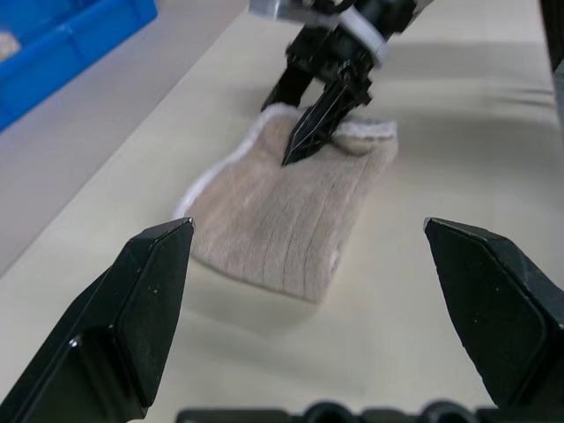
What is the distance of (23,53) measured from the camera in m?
0.38

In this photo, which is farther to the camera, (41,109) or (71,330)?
(41,109)

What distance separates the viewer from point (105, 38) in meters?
0.47

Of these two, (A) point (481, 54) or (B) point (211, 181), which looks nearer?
(B) point (211, 181)

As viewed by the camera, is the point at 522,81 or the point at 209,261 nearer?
the point at 209,261

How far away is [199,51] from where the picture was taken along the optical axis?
44.9 cm

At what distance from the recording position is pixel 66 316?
0.200 feet

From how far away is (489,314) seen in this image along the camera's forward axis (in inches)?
2.90

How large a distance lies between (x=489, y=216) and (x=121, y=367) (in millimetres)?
242

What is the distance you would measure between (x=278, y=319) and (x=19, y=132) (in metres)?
0.38

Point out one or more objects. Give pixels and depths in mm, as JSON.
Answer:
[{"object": "towel", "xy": [282, 212], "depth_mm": 243}]

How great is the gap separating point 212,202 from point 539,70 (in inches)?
13.18

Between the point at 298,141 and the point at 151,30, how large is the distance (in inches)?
15.50

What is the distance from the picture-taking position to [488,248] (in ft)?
0.24

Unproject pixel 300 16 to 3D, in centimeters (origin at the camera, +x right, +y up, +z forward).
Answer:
(1.4, 14.7, 25.8)

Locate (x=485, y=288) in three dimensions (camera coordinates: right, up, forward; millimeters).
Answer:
(44, -16, 75)

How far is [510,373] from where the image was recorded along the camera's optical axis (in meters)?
0.07

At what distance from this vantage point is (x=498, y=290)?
7.1 cm
